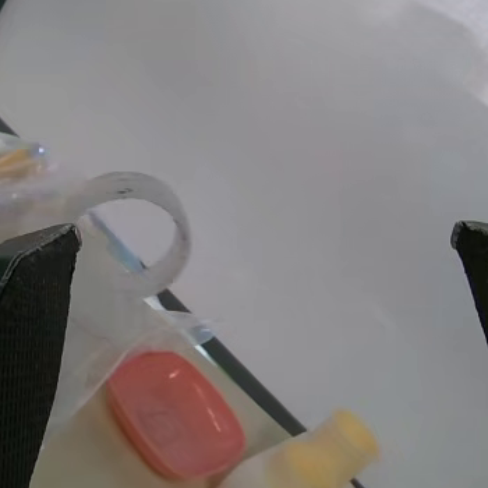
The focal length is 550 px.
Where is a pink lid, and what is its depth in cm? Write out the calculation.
Location: (172, 412)
Opposite edges: (134, 355), (212, 473)
Size in the image = √((212 - 134)² + (473 - 355)²) = 141 px
Actual size ≈ 12.8 cm
Depth = focal length · actual size / size in the image = 550 · 12.8 / 141 = 49.9 cm
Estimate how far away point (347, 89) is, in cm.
65.0
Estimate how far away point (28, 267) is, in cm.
8.1
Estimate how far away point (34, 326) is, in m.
0.081
